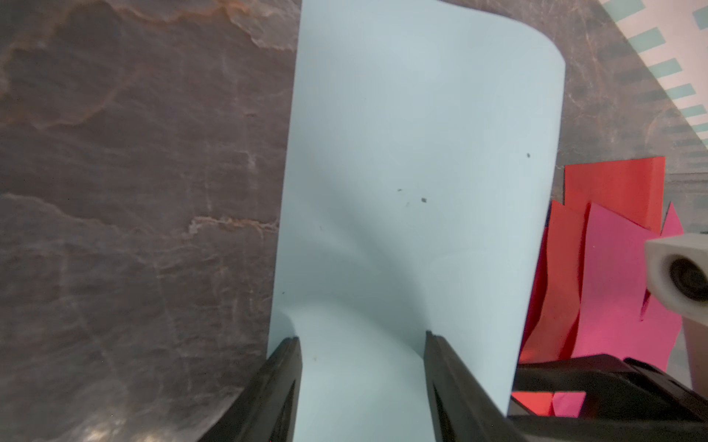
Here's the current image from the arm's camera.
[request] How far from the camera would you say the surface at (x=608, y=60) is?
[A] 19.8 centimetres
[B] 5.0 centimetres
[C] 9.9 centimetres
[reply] A
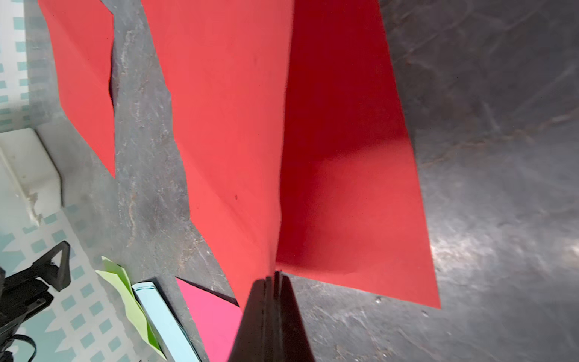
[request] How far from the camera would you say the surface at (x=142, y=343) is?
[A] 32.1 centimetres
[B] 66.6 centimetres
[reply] B
